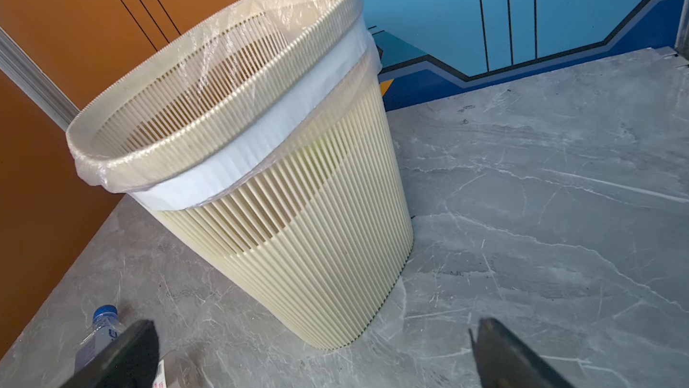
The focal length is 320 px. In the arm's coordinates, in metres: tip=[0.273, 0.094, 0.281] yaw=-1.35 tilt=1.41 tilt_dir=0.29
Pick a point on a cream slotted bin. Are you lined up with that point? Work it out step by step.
Cream slotted bin: at (241, 134)
Where the gripper would land if lowered straight down: below the image
Gap right in the image ≈ -0.040 m
Gap up in the image ≈ 0.110 m
Image right, in the arm's axes = (cos(yaw), sin(yaw)) = (cos(-1.35), sin(-1.35)) = (0.219, -0.976)
Image up, in the arm's axes = (-sin(yaw), cos(yaw)) = (0.976, 0.219)
Move = gap right · image right + gap up · image up = -0.040 · (0.219, -0.976) + 0.110 · (0.976, 0.219) = (0.099, 0.063) m
New position = tip + move = (0.273, 0.094) + (0.099, 0.063) = (0.372, 0.157) m
Distance to move = √(0.099² + 0.063²) = 0.117 m
Lined up (within 0.02 m)? 0.117 ≥ 0.02, so no
